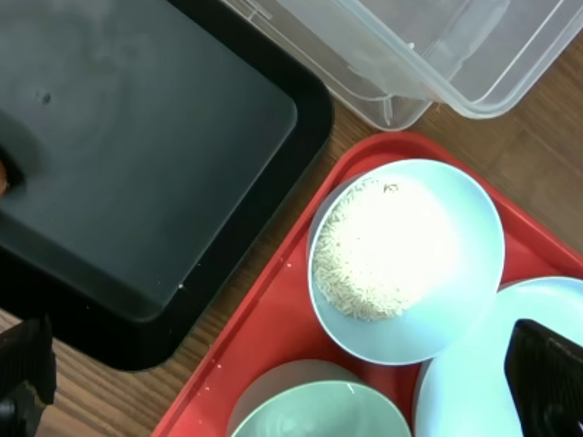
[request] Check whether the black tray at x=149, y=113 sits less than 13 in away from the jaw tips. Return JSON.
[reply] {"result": true}
